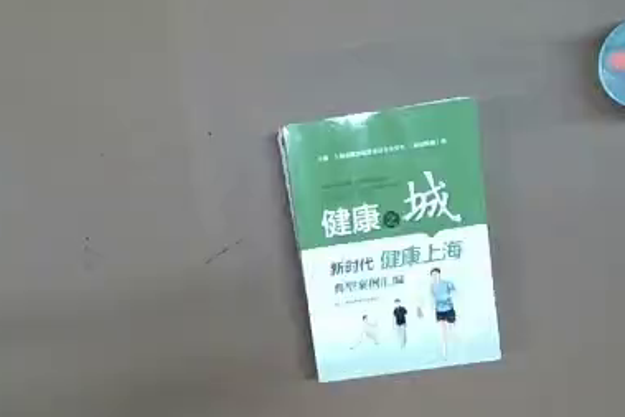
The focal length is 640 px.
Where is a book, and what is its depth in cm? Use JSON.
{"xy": [385, 183], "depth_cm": 57.4}
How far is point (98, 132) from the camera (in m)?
0.606
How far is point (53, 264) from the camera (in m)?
0.624
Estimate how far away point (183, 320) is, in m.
0.634
